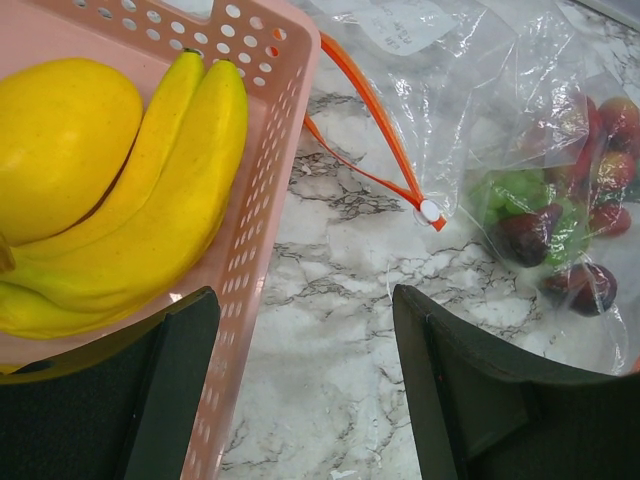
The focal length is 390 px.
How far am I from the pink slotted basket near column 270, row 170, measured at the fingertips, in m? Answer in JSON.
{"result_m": 0.102}
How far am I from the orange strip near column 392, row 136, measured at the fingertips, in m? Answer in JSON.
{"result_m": 0.148}
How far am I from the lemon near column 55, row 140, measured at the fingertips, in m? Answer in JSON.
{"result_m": 0.147}
